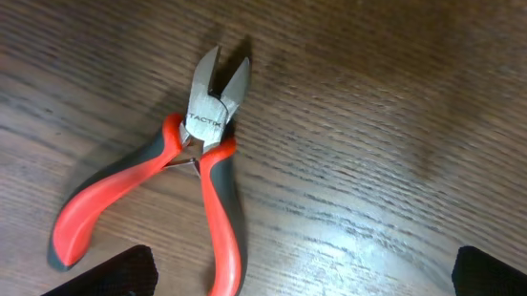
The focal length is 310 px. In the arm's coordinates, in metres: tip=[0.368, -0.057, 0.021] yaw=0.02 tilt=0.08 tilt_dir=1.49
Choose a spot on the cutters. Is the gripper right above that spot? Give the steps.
Cutters: pixel (203, 164)
Spot straight below the gripper: (302, 212)
Gap right in the picture ~ -0.033 m
Gap up in the picture ~ 0.025 m
Picture right, in the arm's axes = (cos(yaw), sin(yaw)) = (cos(0.02), sin(0.02)) = (1.000, 0.020)
Picture up, in the arm's axes = (-sin(yaw), cos(yaw)) = (-0.020, 1.000)
Move = gap right * picture right + gap up * picture up = -0.033 * (1.000, 0.020) + 0.025 * (-0.020, 1.000) = (-0.034, 0.024) m
Target = tip + move = (0.368, -0.057) + (-0.034, 0.024) = (0.334, -0.033) m
Length of the move = sqrt((-0.034)**2 + 0.024**2) = 0.042 m
Lined up (within 0.02 m)? 0.042 >= 0.02, so no
